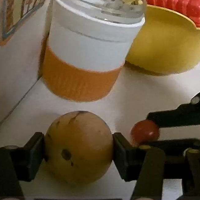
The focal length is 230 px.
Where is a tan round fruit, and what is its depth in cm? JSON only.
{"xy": [79, 147], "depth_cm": 13.0}
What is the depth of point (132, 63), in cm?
28.9
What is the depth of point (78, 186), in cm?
15.7
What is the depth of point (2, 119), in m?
0.182
